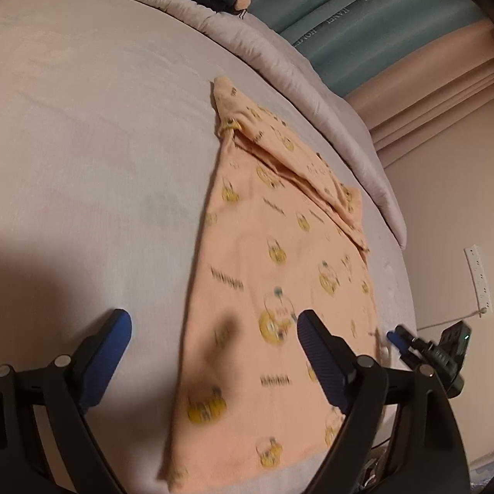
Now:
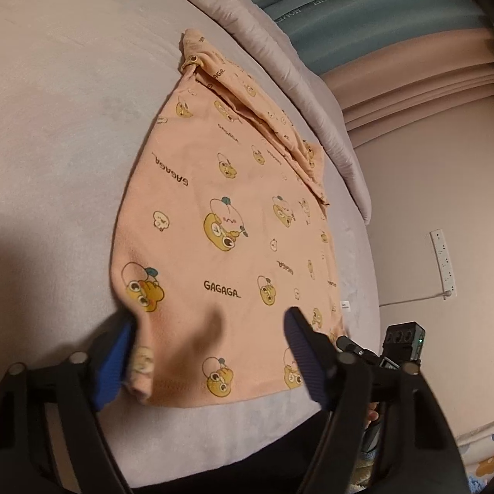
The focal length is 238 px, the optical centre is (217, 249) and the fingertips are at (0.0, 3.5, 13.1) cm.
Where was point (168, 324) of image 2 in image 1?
[230, 426]
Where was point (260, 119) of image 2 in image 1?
[301, 178]
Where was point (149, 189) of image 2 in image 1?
[208, 307]
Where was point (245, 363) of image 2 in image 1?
[293, 436]
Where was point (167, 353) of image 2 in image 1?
[228, 447]
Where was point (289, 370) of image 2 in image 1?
[330, 431]
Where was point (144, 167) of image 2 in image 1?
[201, 284]
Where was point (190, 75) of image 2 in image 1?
[229, 143]
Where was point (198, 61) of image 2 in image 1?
[236, 124]
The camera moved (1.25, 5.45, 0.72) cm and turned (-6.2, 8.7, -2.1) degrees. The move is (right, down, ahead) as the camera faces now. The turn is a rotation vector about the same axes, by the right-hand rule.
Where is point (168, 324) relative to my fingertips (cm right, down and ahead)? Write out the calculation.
Match in image 1: (230, 426)
Lens distortion: too large to triangulate
Depth by eye ≈ 12.0 cm
Right of the camera ≈ -2.6 cm
Down from the camera ≈ 4.0 cm
From the fingertips = (right, down, depth) - fingertips = (-2.6, 4.0, 12.0) - (0.0, 3.5, 13.1) = (-2.6, 0.5, -1.1) cm
Between the fingers? maybe
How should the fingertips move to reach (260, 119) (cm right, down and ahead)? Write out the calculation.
Match in image 1: (301, 178)
Lens distortion: too large to triangulate
Depth by eye ≈ 28.6 cm
Right of the camera ≈ 5.9 cm
Down from the camera ≈ -17.8 cm
From the fingertips = (right, down, depth) - fingertips = (5.9, -17.8, 28.6) - (0.0, 3.5, 13.1) = (5.9, -21.3, 15.5) cm
Between the fingers? no
